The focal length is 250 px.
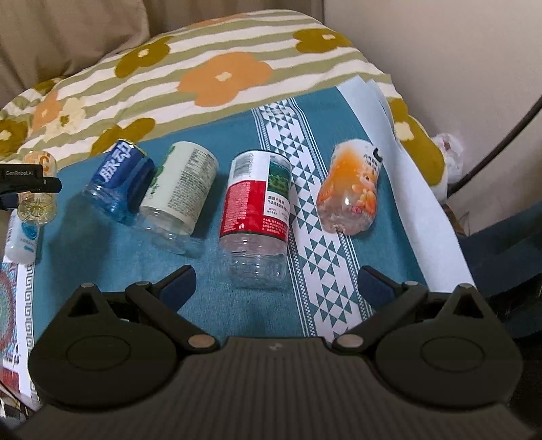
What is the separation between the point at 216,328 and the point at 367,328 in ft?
0.639

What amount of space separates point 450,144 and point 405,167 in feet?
1.834

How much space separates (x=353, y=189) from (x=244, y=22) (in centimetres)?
100.3

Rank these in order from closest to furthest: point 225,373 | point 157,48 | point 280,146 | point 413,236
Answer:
point 225,373, point 413,236, point 280,146, point 157,48

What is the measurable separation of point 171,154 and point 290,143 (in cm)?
14.8

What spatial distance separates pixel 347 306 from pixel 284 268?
73 millimetres

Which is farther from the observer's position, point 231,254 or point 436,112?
point 436,112

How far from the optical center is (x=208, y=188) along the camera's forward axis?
0.258 m

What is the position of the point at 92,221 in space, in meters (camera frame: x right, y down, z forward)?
(-0.245, 0.015, 0.277)

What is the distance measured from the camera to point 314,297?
22.8cm

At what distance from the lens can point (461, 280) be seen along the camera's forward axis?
172 mm

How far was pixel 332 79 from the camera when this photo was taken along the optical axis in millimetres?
580

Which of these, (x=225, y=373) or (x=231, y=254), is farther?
(x=231, y=254)

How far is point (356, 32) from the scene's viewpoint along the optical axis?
2.750 feet

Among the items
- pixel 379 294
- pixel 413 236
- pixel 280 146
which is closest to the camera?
pixel 379 294

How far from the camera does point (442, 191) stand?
46.4 cm

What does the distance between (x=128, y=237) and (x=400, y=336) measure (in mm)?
296

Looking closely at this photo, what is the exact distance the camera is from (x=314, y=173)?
290mm

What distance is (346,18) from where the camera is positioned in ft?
2.776

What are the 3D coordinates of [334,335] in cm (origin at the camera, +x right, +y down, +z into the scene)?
(5.6, 11.6, 21.1)

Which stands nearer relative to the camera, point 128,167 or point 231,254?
point 231,254

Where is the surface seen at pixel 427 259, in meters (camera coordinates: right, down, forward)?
(0.137, 0.044, 0.194)

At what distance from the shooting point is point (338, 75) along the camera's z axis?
0.587 m
